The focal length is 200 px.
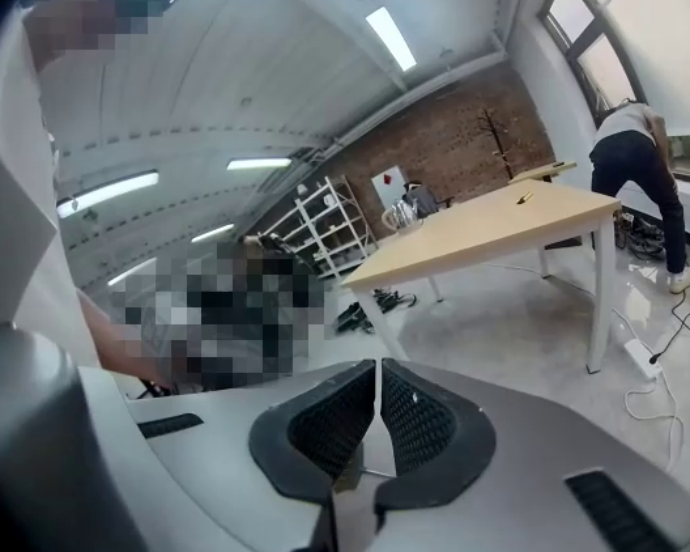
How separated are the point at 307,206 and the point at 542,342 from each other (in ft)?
14.68

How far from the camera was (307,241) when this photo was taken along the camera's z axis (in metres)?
4.58

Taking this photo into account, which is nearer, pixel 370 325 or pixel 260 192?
pixel 370 325

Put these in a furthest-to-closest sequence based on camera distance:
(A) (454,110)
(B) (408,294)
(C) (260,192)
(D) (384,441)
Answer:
(C) (260,192), (A) (454,110), (B) (408,294), (D) (384,441)

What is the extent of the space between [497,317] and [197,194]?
4.68m

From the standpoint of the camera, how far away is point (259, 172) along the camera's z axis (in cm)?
370.8

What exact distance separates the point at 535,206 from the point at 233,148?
3587 mm

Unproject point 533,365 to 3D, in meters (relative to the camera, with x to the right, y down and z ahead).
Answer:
(0.874, 0.448, 0.641)

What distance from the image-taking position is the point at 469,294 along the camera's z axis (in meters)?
1.42

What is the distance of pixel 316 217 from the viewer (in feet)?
13.24

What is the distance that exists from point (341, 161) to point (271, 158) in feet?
5.26

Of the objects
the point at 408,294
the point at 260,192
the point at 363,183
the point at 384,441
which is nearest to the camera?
the point at 384,441

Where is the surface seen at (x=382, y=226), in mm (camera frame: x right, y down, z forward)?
(781, -1048, 4072)

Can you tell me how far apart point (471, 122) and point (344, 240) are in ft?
11.41

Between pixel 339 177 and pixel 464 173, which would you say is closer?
pixel 464 173

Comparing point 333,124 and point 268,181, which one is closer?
point 333,124

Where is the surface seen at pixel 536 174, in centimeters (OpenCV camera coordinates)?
(153.4, -83.4, 104.1)

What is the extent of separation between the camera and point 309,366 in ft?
5.71

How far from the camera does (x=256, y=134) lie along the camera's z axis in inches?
95.31

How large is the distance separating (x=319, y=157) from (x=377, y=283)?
3.93m

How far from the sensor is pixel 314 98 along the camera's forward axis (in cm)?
219.8

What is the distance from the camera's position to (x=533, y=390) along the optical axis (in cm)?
55.3

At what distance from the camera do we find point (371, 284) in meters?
0.74
